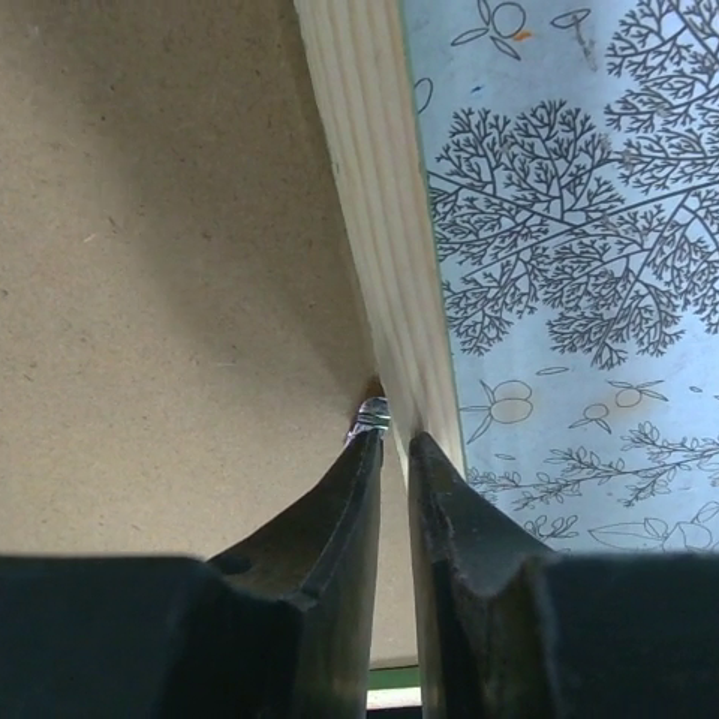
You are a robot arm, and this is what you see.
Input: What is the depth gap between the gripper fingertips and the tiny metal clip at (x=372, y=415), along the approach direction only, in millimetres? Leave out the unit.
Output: 11
